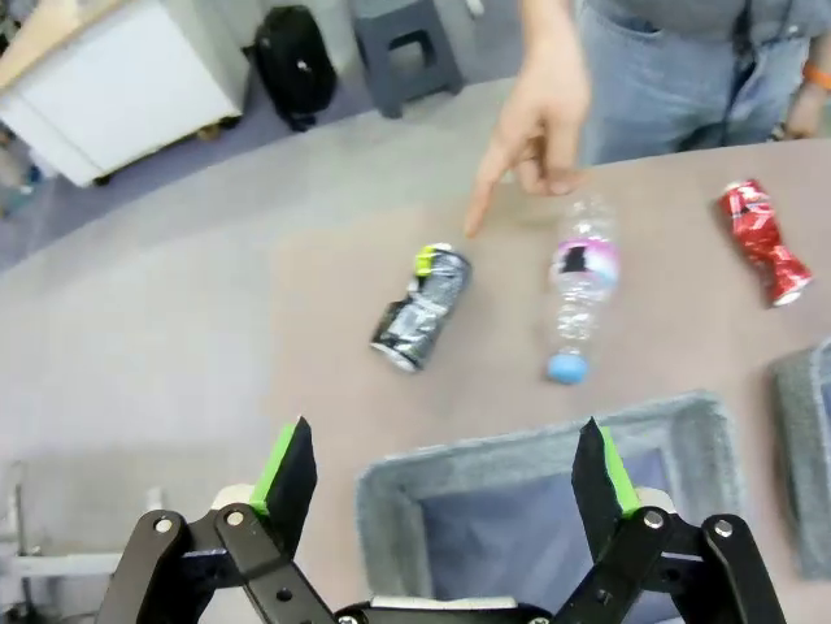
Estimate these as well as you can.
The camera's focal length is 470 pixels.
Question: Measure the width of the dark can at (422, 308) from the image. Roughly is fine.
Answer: roughly 4 cm

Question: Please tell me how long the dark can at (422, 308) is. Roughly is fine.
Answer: roughly 11 cm

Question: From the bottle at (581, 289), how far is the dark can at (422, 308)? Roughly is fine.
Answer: roughly 14 cm

